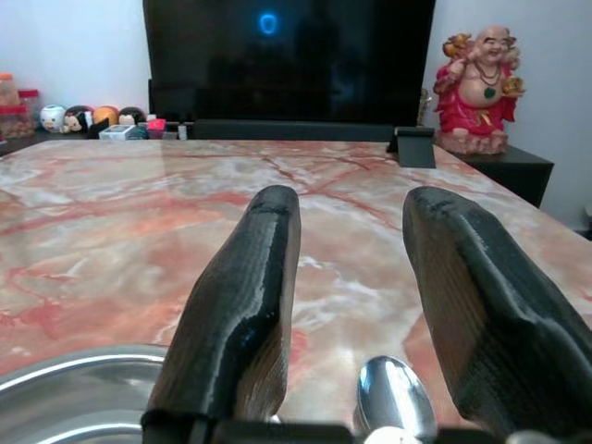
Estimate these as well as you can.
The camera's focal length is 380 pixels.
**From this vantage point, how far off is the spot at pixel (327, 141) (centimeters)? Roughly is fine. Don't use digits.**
seventy-seven centimetres

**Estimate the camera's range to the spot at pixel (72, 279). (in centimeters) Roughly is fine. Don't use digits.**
thirty centimetres

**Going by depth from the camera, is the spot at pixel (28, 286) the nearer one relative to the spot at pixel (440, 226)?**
no

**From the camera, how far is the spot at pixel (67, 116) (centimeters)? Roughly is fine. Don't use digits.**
one hundred forty-one centimetres

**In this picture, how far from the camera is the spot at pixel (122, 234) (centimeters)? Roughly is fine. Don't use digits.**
thirty-eight centimetres

